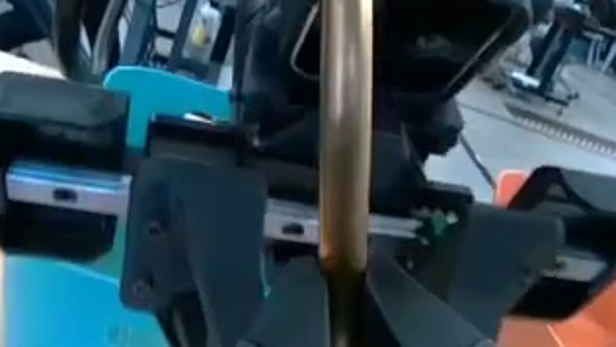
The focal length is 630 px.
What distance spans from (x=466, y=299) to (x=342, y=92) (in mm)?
74

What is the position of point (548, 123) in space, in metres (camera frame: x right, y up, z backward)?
(1.691, 0.348, -4.565)

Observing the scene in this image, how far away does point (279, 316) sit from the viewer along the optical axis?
82mm

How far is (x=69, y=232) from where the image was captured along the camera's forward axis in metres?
0.174

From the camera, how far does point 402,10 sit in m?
0.146

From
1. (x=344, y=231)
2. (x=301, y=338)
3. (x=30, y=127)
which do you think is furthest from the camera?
(x=30, y=127)

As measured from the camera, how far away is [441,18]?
148mm

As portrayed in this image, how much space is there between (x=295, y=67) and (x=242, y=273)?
0.203 ft

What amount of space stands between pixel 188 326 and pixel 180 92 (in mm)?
347

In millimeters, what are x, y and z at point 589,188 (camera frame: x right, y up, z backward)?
(77, -4, -176)

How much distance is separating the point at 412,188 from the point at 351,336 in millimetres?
91

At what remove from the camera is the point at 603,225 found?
174mm

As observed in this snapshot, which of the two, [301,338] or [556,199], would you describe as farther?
[556,199]

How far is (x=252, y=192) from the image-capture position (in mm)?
147

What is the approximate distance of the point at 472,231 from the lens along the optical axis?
166 millimetres

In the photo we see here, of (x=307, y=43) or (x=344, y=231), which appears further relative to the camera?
(x=307, y=43)

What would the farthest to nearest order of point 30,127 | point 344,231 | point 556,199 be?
point 556,199, point 30,127, point 344,231

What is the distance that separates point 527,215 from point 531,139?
4.344m

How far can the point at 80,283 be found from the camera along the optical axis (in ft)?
0.806

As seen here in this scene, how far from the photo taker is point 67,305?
9.92 inches

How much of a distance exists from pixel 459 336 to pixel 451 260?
9.1 cm

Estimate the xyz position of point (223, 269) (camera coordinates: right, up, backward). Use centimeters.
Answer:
(-1.9, -2.1, -13.7)

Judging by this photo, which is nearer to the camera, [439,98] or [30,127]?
[30,127]
